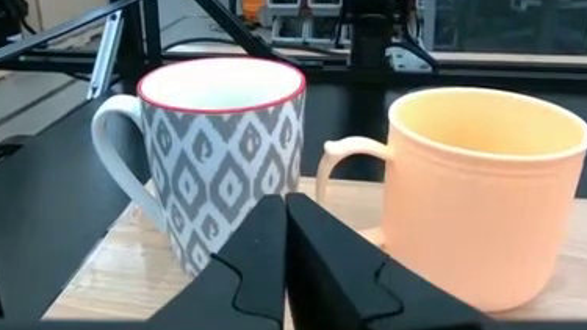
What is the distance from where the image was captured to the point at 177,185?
238 millimetres

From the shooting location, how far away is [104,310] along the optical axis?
0.827 feet

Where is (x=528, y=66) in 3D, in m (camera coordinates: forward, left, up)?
(0.719, -0.314, 0.135)

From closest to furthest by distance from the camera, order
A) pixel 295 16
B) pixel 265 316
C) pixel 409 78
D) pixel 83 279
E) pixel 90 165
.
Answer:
pixel 265 316 < pixel 83 279 < pixel 90 165 < pixel 409 78 < pixel 295 16

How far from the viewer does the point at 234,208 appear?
9.48 inches

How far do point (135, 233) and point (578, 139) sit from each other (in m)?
0.237

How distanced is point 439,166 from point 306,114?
37.7 cm

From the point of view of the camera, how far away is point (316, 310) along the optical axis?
80 millimetres

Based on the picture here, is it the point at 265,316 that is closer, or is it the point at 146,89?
the point at 265,316

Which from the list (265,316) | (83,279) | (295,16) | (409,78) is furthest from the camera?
(295,16)

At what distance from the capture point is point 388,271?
0.072 m

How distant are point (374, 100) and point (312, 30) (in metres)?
1.779

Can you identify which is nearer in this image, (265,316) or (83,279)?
(265,316)

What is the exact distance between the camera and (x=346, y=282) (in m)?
0.069

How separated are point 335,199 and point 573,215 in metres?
0.147

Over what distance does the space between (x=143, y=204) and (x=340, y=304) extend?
228 millimetres

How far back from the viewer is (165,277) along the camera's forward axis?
0.275 m

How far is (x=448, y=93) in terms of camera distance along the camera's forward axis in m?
0.277

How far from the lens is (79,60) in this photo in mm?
774

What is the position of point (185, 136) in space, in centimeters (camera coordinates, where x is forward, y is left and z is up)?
(22.2, 4.8, 1.3)

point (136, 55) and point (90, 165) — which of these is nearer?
point (90, 165)

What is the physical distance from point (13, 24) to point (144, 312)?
2.279 ft

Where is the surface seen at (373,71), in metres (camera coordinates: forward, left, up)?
(0.698, -0.105, 0.128)
